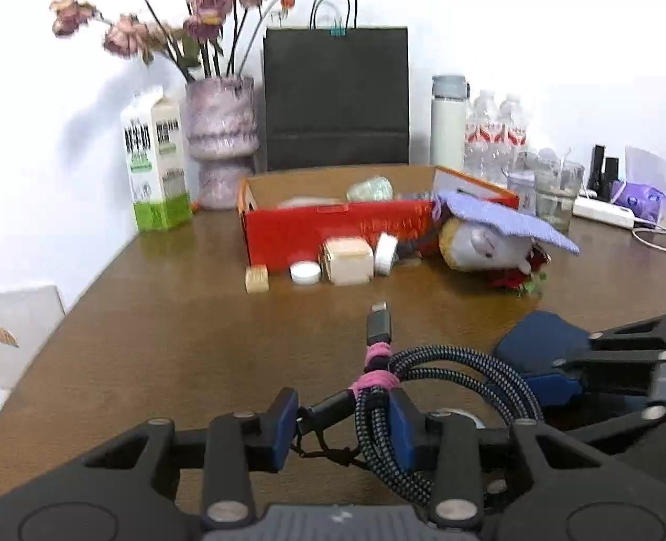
- In this picture, how far from the camera is pixel (131, 42) (centimetres)? Answer in JSON.
- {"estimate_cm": 44}
- Which one is more in the foreground, pixel (499, 195) or pixel (118, 113)? Answer in JSON.
- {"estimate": "pixel (499, 195)"}
- What's the distance from my viewpoint to pixel (222, 263) (centimetres)? Answer in JSON.
- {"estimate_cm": 44}
